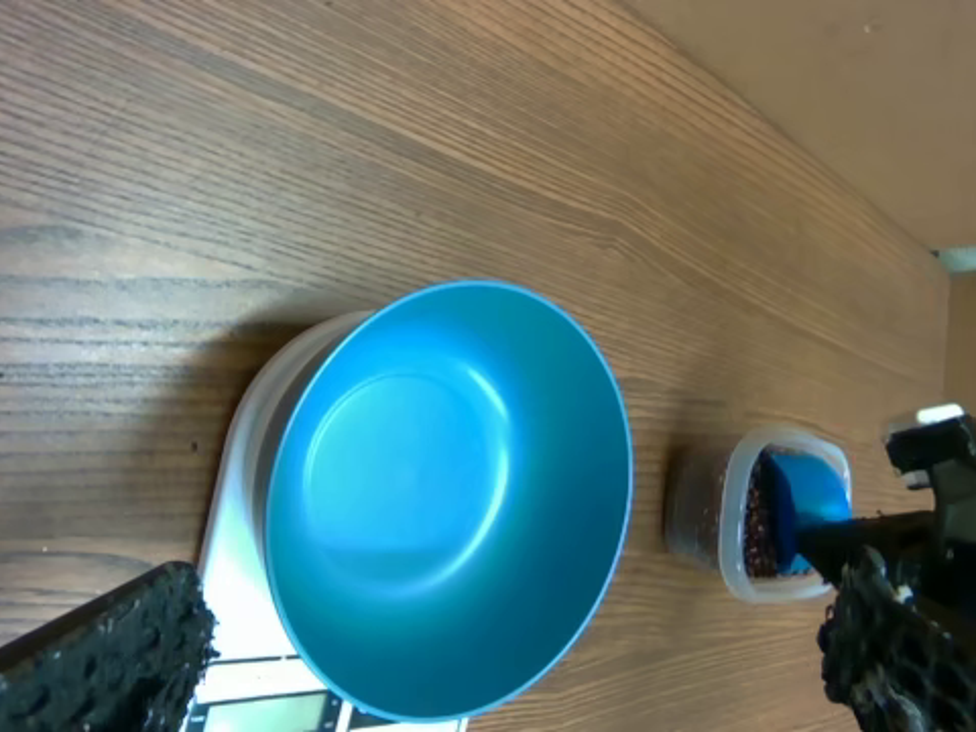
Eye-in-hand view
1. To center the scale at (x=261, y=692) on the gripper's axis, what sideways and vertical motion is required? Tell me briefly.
Shift 11.6 cm left and 17.6 cm down.
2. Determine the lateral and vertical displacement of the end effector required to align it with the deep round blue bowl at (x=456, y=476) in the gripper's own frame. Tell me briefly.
It's 3.6 cm left and 11.5 cm down.
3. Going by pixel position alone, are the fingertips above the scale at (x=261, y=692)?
Yes.
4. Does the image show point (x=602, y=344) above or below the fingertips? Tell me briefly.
Point (x=602, y=344) appears above the fingertips in the image.
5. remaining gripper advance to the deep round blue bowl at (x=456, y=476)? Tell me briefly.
About 19.1 cm along the axis.
